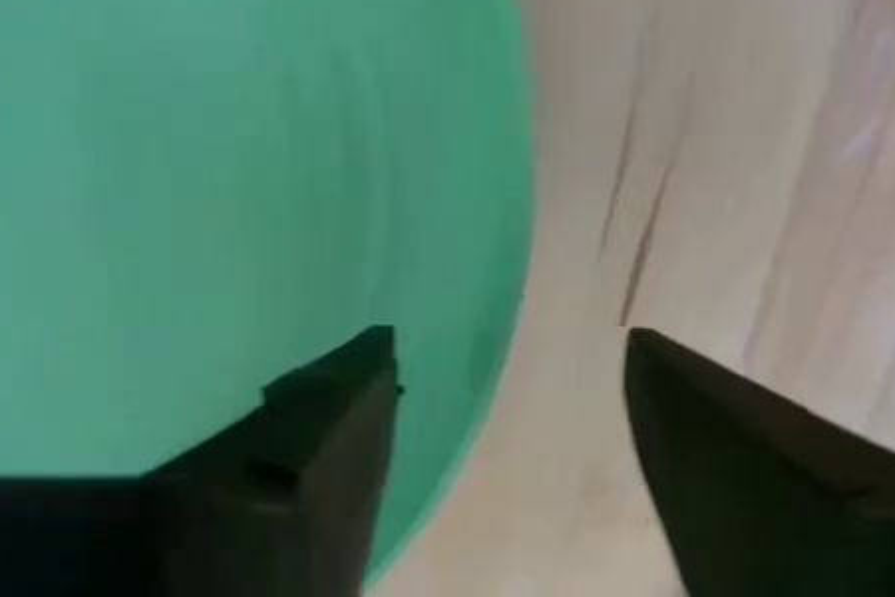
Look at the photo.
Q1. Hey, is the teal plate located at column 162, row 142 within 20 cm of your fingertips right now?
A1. yes

